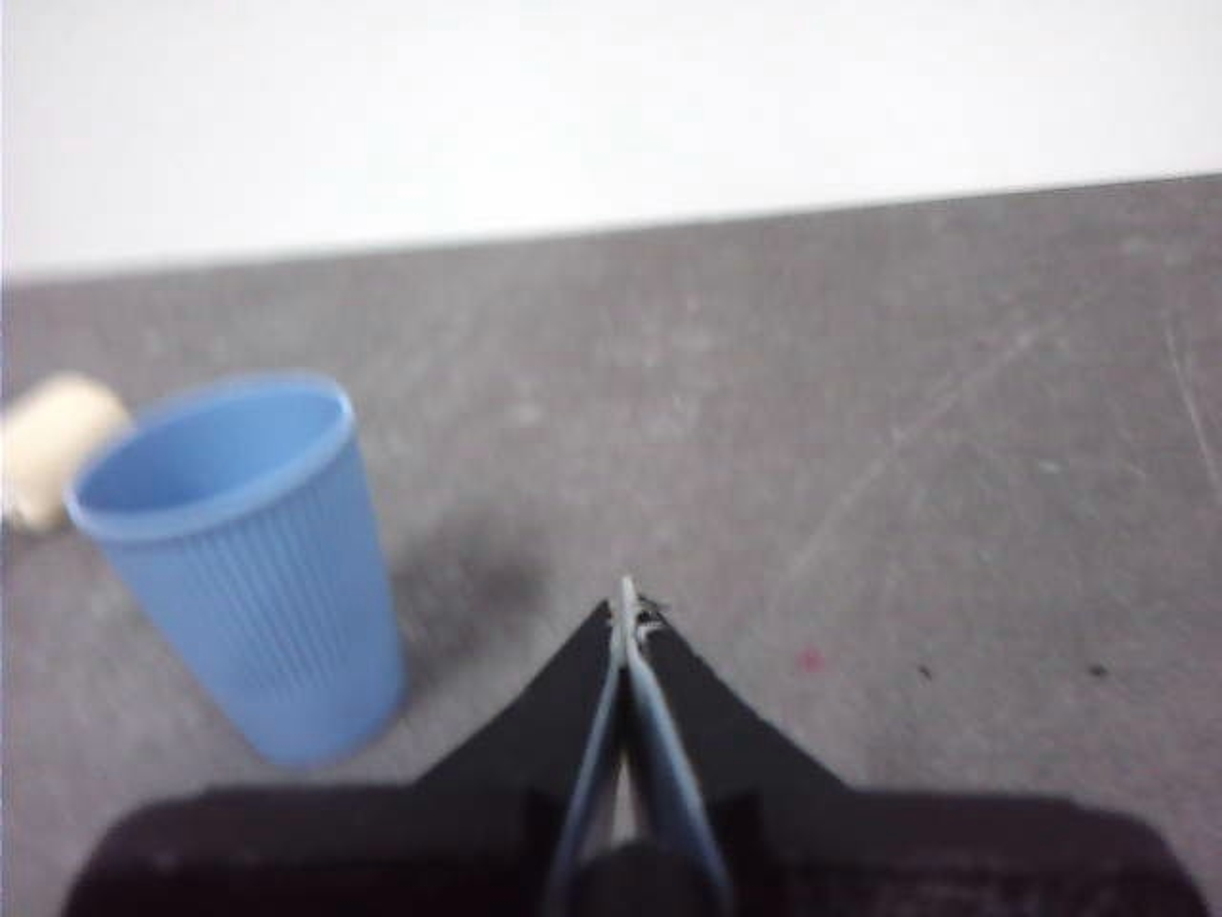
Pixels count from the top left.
How long is the cup seen at <251, 554>? Report lengths in cm. Number only.
12.3
